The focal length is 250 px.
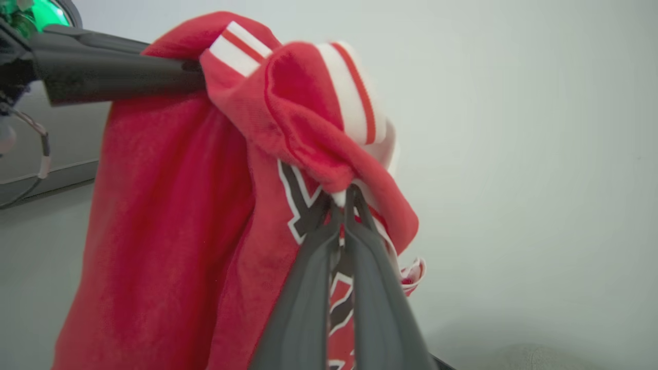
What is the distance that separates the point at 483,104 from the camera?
38.2 cm

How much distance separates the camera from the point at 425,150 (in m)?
0.444

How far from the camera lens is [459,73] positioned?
389 millimetres

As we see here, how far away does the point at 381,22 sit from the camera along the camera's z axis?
43.2cm

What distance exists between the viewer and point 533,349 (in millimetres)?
430

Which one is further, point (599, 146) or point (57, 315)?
point (57, 315)

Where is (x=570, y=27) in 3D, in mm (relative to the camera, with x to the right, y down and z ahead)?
(305, -196, 308)

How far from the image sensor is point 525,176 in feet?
1.227

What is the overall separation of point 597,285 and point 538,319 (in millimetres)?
105

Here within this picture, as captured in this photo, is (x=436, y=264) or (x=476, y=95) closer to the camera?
(x=476, y=95)

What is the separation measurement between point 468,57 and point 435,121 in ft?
0.335

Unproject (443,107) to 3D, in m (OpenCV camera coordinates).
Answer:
(0.185, -0.121, 0.412)

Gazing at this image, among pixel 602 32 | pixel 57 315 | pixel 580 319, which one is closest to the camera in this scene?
pixel 602 32

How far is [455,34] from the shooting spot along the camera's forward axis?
1.246ft

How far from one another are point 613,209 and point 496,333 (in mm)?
288

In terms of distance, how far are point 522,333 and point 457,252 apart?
0.179m

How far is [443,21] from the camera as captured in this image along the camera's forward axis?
1.259 ft

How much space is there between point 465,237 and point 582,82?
0.273m

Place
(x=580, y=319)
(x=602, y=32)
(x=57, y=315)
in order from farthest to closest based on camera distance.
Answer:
1. (x=57, y=315)
2. (x=580, y=319)
3. (x=602, y=32)

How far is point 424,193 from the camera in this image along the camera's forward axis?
464mm

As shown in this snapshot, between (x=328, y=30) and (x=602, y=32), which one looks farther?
(x=328, y=30)

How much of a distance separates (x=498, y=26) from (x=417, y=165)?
232 millimetres

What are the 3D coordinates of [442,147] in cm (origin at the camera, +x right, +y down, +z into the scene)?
(19.0, -5.7, 42.9)
